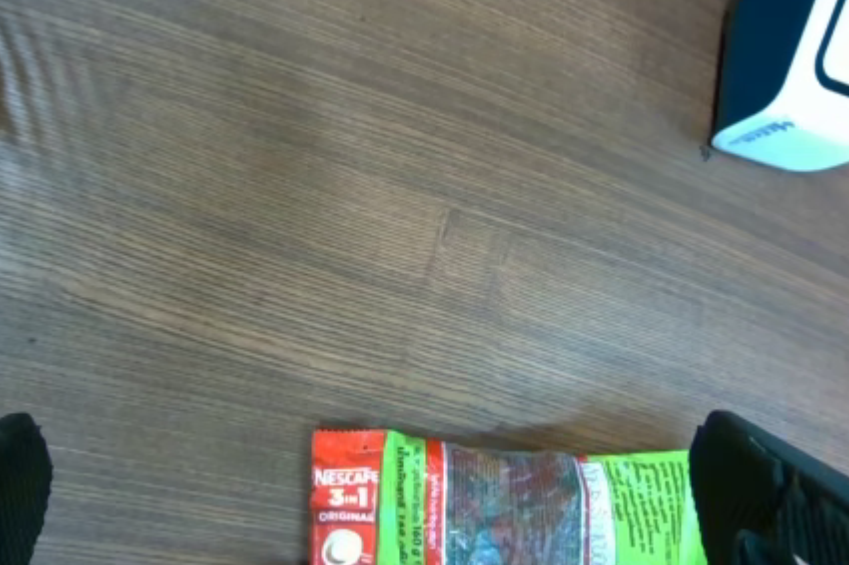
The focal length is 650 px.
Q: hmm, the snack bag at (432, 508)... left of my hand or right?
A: Right.
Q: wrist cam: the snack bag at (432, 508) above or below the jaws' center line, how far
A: 18.6 cm down.
